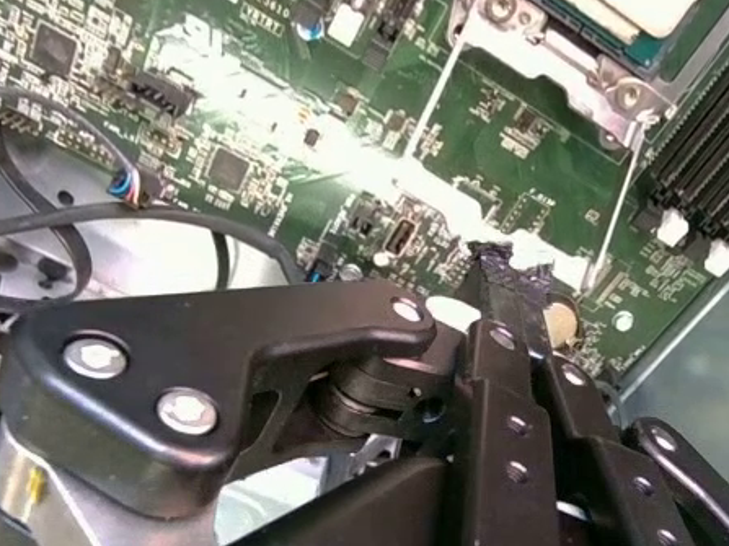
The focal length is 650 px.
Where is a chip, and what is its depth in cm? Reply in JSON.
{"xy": [54, 49], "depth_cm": 19.1}
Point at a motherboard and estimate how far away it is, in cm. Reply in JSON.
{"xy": [614, 118], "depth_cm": 19.0}
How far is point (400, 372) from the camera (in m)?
0.11
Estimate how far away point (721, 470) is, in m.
0.19
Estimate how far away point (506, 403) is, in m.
0.10
